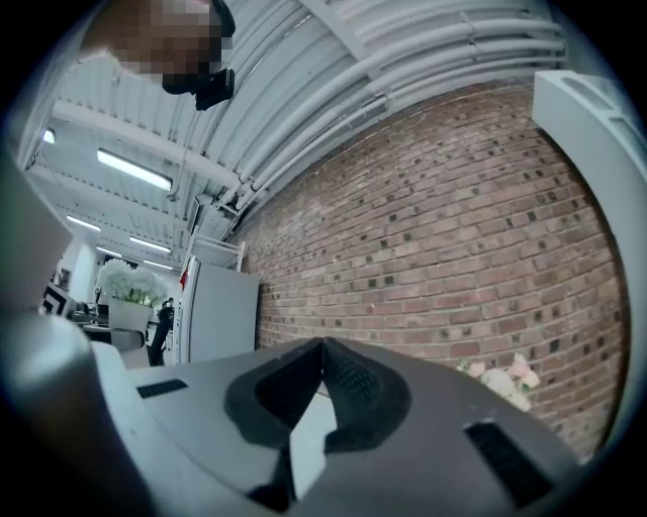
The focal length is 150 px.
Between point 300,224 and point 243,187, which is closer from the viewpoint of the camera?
point 300,224

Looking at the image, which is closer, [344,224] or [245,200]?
[344,224]

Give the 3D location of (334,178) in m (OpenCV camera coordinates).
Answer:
(0.074, -0.611, 1.077)

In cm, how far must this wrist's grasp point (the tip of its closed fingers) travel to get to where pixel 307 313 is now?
83.6

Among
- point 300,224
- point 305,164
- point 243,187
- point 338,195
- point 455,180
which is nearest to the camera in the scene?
point 455,180

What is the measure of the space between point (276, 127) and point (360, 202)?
1342mm

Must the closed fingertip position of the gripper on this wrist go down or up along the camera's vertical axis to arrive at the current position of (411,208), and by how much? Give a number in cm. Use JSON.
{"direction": "up", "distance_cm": 28.9}

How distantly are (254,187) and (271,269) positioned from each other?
986 mm

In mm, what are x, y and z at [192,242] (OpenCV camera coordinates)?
(-1359, -163, 1284)

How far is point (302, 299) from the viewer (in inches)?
37.25

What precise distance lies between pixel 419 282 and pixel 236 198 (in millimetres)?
2316

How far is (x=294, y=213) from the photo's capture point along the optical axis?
129.5 centimetres

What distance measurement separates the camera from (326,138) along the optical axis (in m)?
1.096

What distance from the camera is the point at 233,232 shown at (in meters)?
2.496

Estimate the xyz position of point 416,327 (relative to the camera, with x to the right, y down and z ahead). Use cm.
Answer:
(35.3, 26.6, 50.7)

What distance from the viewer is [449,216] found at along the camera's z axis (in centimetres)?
52.2

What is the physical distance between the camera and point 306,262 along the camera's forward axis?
1018 mm

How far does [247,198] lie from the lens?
168.6cm

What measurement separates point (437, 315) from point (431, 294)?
8.3cm

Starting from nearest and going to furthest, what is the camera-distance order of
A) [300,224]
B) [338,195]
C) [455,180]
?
[455,180] < [338,195] < [300,224]

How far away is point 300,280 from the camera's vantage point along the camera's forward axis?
100.8cm

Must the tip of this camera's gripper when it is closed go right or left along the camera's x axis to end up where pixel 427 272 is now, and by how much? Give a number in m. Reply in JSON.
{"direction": "right", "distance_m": 0.414}

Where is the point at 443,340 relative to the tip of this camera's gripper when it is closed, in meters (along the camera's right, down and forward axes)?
(0.435, 0.244, 0.321)

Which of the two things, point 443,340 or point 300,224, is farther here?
point 300,224

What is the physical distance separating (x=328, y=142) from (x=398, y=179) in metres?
0.930

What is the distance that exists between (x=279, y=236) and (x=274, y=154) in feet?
3.419

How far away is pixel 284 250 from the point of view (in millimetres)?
1236
